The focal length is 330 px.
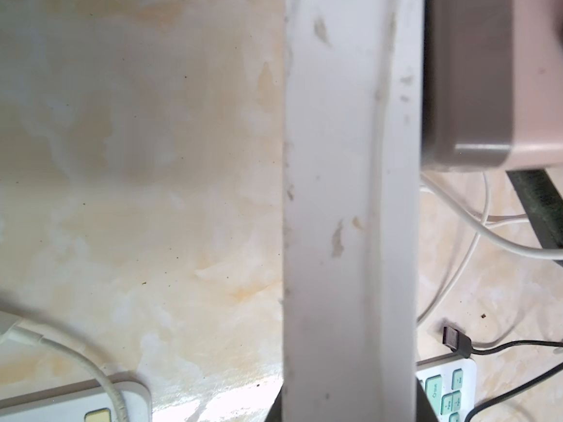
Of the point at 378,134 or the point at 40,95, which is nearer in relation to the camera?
the point at 378,134

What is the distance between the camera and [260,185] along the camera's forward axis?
17.5 cm

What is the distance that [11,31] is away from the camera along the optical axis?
145mm

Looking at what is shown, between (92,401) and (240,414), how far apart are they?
0.069m

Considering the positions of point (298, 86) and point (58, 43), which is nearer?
point (298, 86)

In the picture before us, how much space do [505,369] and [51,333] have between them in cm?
30.9

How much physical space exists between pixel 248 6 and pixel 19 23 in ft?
0.289

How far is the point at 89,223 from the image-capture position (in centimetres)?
15.7

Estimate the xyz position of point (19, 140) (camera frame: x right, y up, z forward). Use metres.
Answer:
(-0.098, 0.025, 0.149)

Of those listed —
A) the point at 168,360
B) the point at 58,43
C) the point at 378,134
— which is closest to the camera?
the point at 378,134

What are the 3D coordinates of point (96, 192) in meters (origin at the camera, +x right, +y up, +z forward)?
(-0.076, 0.007, 0.157)

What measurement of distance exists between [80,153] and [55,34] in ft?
0.141

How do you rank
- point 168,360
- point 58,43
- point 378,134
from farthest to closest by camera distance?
point 168,360 > point 58,43 > point 378,134

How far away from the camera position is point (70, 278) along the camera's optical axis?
158 mm

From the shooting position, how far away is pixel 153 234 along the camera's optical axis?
16.4 cm

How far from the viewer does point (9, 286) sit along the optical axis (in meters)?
0.153

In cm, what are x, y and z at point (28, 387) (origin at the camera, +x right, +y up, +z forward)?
(-10.1, -6.9, 15.8)

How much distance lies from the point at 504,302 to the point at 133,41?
0.963 feet

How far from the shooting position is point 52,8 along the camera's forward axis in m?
0.147

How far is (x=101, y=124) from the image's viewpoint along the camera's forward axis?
155 millimetres

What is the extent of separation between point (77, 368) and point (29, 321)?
0.088ft

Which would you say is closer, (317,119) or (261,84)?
(317,119)

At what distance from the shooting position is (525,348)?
251 mm
